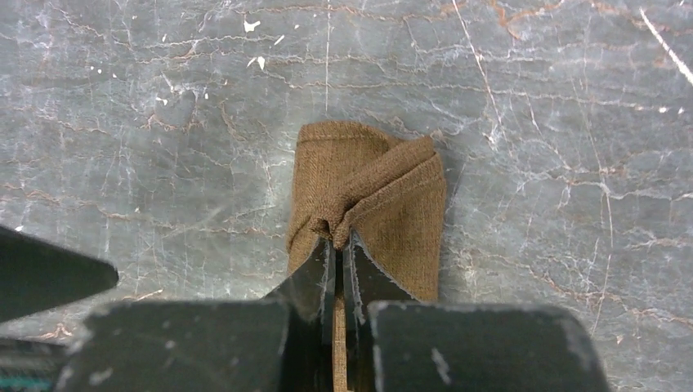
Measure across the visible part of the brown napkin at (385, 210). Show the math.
Real size ≈ 8.0 cm
Edge pixels: (292, 202), (443, 216)
Apparent size = sqrt((443 - 292)^2 + (216 - 202)^2) = 152 px
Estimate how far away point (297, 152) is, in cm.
19.6
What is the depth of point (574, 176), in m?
0.176
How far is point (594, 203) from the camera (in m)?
0.173
